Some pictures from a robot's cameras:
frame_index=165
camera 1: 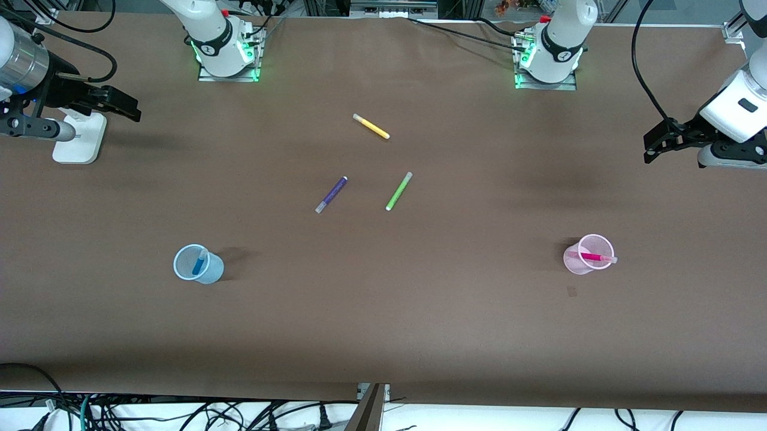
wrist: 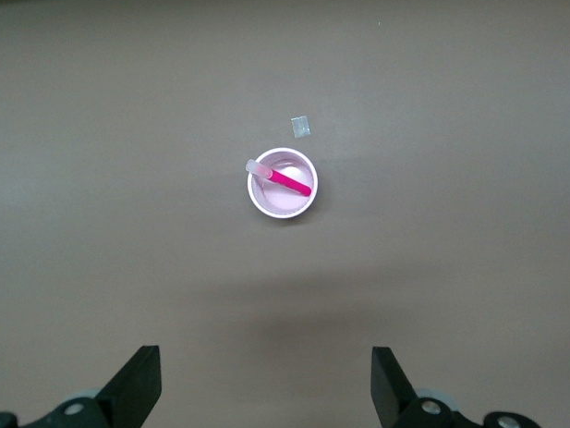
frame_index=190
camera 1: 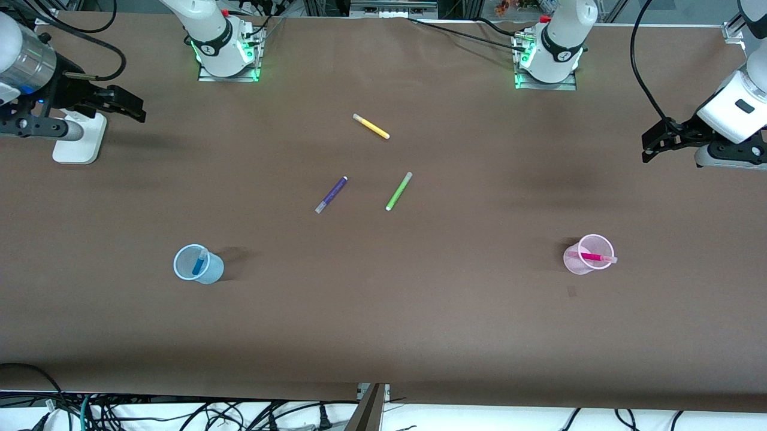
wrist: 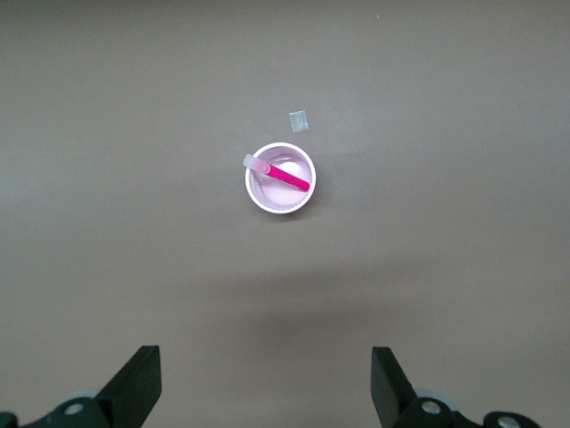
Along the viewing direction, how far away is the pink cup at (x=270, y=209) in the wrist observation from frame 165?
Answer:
The estimated depth of the pink cup at (x=270, y=209) in the wrist observation from frame 165 from the camera is 0.494 m.
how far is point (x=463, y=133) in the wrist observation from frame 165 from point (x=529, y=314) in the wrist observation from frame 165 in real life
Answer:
Measured point to point, point (x=529, y=314) in the wrist observation from frame 165 and point (x=463, y=133) in the wrist observation from frame 165 are 0.293 m apart.
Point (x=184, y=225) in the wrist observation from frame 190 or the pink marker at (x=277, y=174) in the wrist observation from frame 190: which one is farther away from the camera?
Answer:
Comparing the pink marker at (x=277, y=174) in the wrist observation from frame 190 and point (x=184, y=225) in the wrist observation from frame 190, the more distant object is point (x=184, y=225) in the wrist observation from frame 190.
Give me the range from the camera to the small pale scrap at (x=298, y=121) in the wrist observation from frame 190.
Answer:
The small pale scrap at (x=298, y=121) in the wrist observation from frame 190 sits 0.534 m from the camera.
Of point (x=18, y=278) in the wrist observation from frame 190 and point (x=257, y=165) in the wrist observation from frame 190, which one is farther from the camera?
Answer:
Between point (x=257, y=165) in the wrist observation from frame 190 and point (x=18, y=278) in the wrist observation from frame 190, the one lying at greater depth is point (x=18, y=278) in the wrist observation from frame 190.
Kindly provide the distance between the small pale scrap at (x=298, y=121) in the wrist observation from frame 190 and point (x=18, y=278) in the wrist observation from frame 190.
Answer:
The small pale scrap at (x=298, y=121) in the wrist observation from frame 190 and point (x=18, y=278) in the wrist observation from frame 190 sit about 0.515 m from each other.
